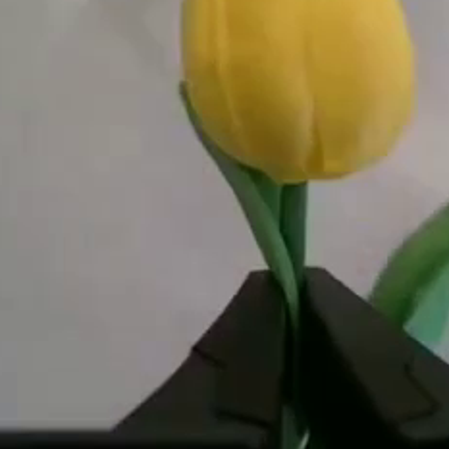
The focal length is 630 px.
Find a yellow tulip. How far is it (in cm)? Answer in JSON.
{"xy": [295, 27], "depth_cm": 8.8}
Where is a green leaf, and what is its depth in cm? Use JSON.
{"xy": [422, 274], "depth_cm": 18.2}
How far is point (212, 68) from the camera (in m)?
0.090
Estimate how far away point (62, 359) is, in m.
0.223
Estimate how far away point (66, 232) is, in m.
0.232
